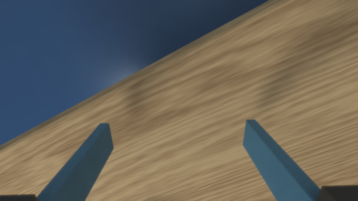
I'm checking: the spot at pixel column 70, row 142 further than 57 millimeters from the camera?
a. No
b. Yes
b.
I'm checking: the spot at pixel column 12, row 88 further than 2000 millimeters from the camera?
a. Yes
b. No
b.
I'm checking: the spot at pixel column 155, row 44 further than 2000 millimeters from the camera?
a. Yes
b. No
b.
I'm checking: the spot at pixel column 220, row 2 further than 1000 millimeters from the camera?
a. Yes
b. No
b.
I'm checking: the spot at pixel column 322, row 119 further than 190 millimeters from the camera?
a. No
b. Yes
a.
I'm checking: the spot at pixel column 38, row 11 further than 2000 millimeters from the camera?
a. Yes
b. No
b.
